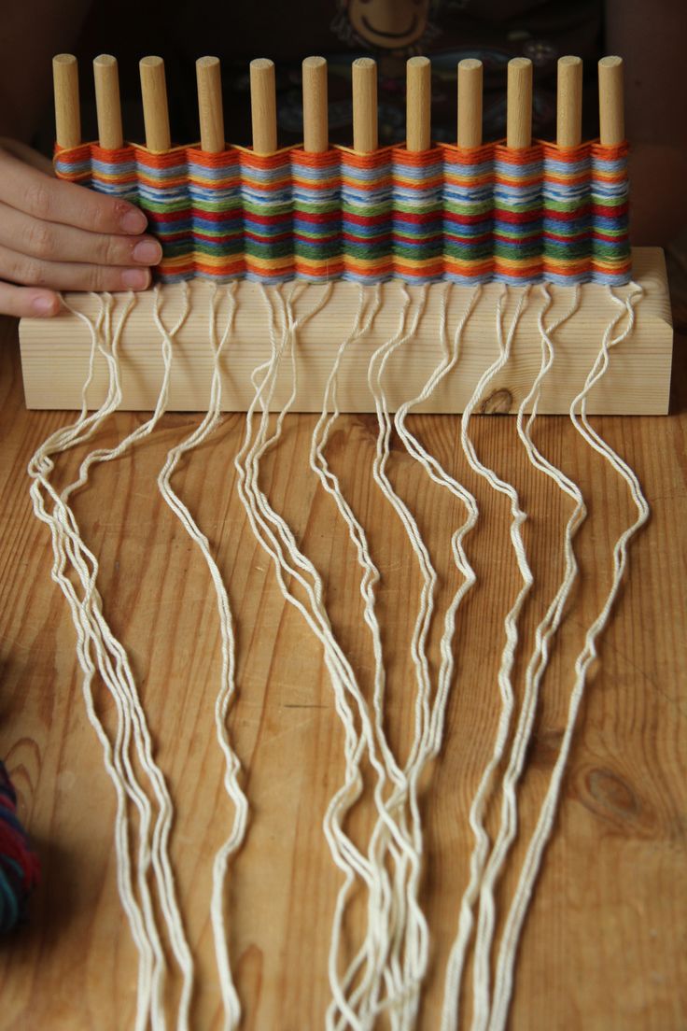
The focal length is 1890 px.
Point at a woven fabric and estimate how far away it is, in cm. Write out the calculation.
Position in the image: (376, 212)
Endpoints: (59, 176), (627, 220)
Span in pixels = √((627 − 59)² + (220 − 176)²) = 570 px
Physical span ≈ 24.6 cm
Depth = focal length × physical span / span in pixels = 1890 × 24.6 / 570 = 81.6 cm
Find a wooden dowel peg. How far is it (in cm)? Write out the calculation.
Position in the image: (210, 105)
Endpoints: (207, 57), (213, 152)
Span in pixels = √((213 − 207)² + (152 − 57)²) = 95 px
Physical span ≈ 4.1 cm
Depth = focal length × physical span / span in pixels = 1890 × 4.1 / 95 = 81.6 cm
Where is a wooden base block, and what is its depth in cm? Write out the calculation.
Position in the image: (334, 325)
Endpoints: (25, 356), (668, 346)
Span in pixels = √((668 − 25)² + (356 − 346)²) = 643 px
Physical span ≈ 27.8 cm
Depth = focal length × physical span / span in pixels = 1890 × 27.8 / 643 = 81.7 cm
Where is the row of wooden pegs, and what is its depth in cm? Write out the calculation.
Position in the image: (320, 103)
Endpoints: (57, 103), (621, 103)
Span in pixels = 621 − 57 = 564 px
Physical span ≈ 23.8 cm
Depth = focal length × physical span / span in pixels = 1890 × 23.8 / 564 = 79.8 cm
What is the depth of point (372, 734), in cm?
67.1
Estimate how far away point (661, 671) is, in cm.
69.1
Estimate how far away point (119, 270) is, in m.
0.825
